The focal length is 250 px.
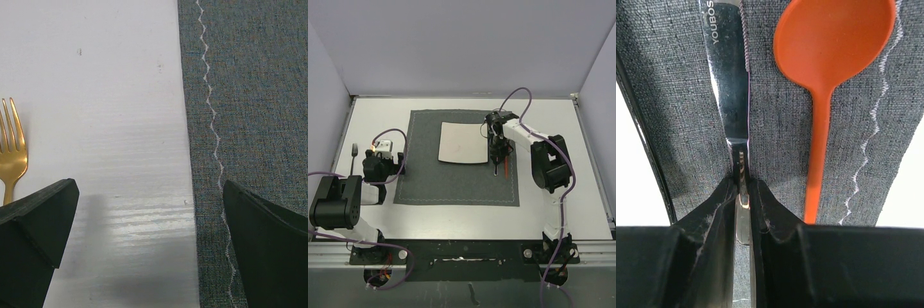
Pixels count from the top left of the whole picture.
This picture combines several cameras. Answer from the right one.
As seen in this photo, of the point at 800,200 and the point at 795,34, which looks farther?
the point at 800,200

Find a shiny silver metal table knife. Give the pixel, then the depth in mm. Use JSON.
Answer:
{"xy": [727, 83], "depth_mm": 106}

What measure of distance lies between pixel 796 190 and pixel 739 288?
0.477 ft

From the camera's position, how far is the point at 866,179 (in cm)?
15.2

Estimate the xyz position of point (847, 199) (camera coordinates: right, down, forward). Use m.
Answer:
(0.049, 0.029, 0.165)

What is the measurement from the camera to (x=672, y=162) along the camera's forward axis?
0.434ft

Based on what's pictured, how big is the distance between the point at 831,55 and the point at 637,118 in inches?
3.14

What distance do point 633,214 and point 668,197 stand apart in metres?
0.031

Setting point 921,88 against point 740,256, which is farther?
point 740,256

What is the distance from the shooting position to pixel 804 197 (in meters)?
0.161

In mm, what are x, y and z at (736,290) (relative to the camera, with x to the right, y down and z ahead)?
(-33, 134, 244)

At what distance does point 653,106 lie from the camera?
111 mm

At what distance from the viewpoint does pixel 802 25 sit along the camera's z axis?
0.280ft

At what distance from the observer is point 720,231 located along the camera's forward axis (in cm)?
7.5

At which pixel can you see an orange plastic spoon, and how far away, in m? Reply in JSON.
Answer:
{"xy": [830, 51], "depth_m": 0.095}

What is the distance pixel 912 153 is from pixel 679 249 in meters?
0.139

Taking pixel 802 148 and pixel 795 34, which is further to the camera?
pixel 802 148

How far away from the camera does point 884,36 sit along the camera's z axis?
0.298ft

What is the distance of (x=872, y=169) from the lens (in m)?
0.148
